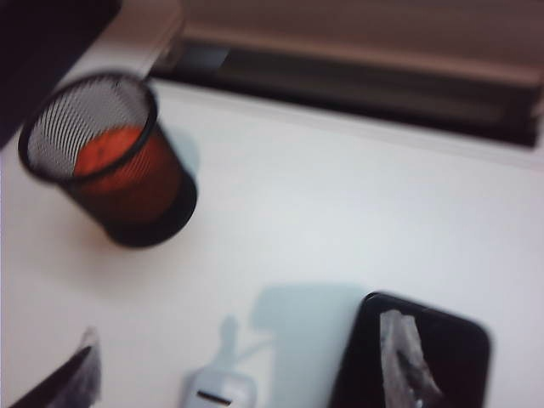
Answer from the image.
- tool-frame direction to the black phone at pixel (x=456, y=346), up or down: down
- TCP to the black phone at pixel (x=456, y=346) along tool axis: 9.3 centimetres
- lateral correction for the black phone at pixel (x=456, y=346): right
